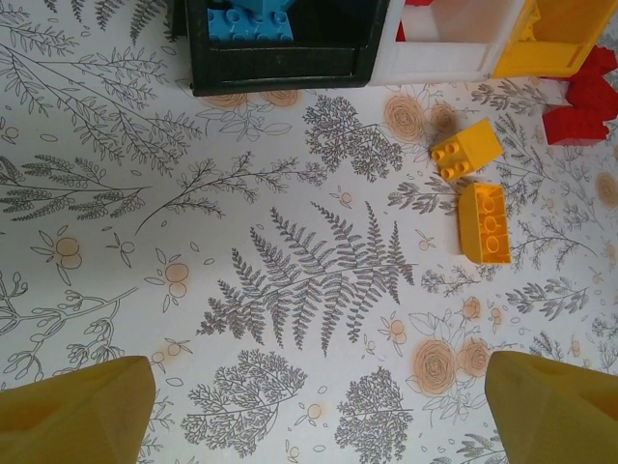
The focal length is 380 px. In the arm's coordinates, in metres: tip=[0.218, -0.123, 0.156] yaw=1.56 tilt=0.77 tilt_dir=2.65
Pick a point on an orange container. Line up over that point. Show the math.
Orange container: at (560, 39)
Spot straight below the gripper: (221, 338)
Error right in the image ≈ 0.304 m
Error up in the image ≈ 0.265 m
Image right, in the arm's axes = (cos(yaw), sin(yaw)) = (cos(1.56), sin(1.56)) = (0.011, 1.000)
Image up, in the arm's axes = (-sin(yaw), cos(yaw)) = (-1.000, 0.011)
Move = error right * image right + error up * image up = 0.304 * (0.011, 1.000) + 0.265 * (-1.000, 0.011) = (-0.262, 0.307) m
Target = tip + move = (0.218, -0.123) + (-0.262, 0.307) = (-0.044, 0.184) m
Distance to move = sqrt((-0.262)^2 + 0.307^2) = 0.404 m
Lined up to begin with (within 0.02 m)? 0.404 >= 0.02, so no
